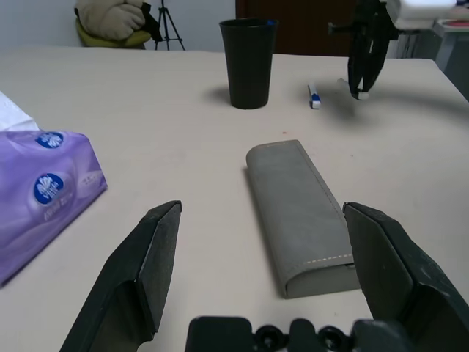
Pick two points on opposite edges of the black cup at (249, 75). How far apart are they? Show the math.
Physical size ≈ 13.3 cm
Edges: (249, 18), (249, 108)
Apparent size = 108 − 18 = 90 px
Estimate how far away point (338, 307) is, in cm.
17.7
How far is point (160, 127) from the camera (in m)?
0.398
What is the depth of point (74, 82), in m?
0.588
